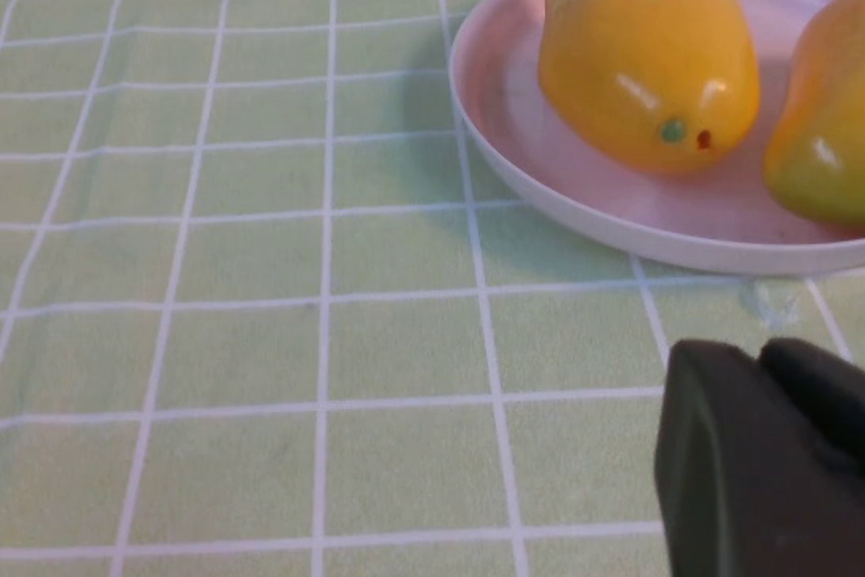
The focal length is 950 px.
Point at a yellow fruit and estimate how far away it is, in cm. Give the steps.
Position in the image: (648, 46)
Opposite edges: (541, 54), (754, 54)
Size in the image = 754 - 541 = 213 px
True size: about 6.5 cm
Depth = focal length * true size / size in the image = 950 * 6.5 / 213 = 29.0 cm
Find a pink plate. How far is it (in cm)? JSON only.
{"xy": [507, 119], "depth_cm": 35.5}
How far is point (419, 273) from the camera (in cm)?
30.4
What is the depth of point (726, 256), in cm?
28.0
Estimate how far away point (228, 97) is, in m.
0.383
